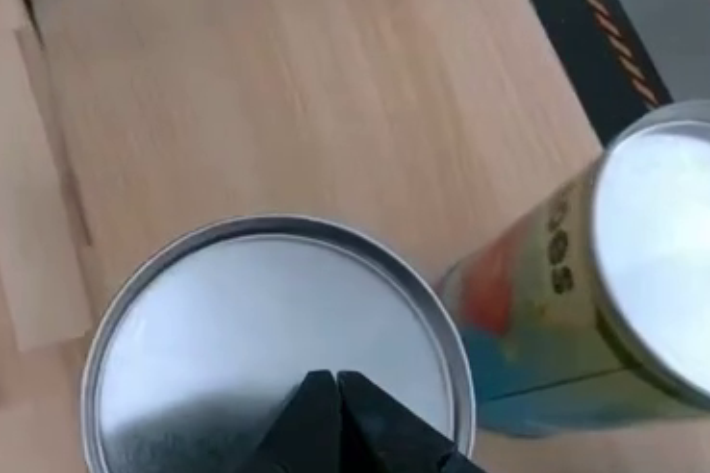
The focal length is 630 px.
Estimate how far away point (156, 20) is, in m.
0.238
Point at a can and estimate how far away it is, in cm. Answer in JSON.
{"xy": [680, 297], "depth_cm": 12.1}
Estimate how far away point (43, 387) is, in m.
0.337
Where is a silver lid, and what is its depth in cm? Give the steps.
Position in the image: (274, 297)
Edges: (81, 400), (444, 313)
Apparent size = √((444 - 81)² + (400 - 313)²) = 373 px
Real size ≈ 6.8 cm
Distance from the camera = focal length × real size / apparent size = 630 × 6.8 / 373 = 11.5 cm
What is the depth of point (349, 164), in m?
0.230
